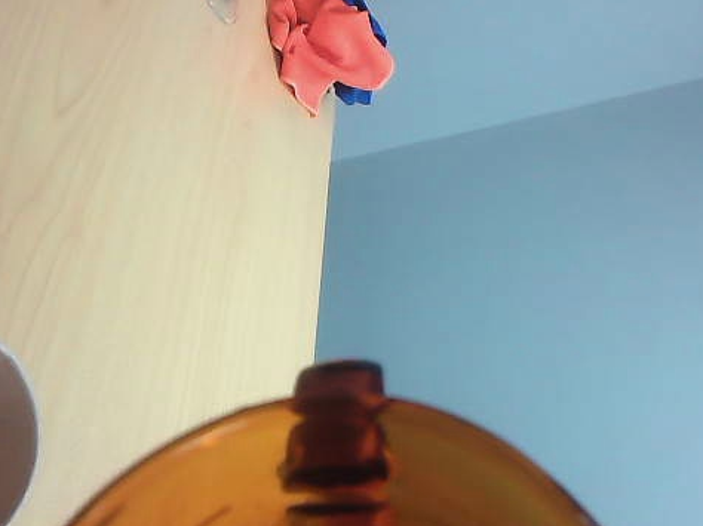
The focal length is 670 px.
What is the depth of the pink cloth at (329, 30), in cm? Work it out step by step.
Physical size: about 10.6 cm
Endpoints: (282, 57), (362, 12)
Size in pixels = sqrt((362 - 282)^2 + (57 - 12)^2) = 92 px
Distance from the camera = focal length * physical size / size in pixels = 670 * 10.6 / 92 = 77.2 cm
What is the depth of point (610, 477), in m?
1.687
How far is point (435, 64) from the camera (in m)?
2.172
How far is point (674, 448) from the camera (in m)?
1.686
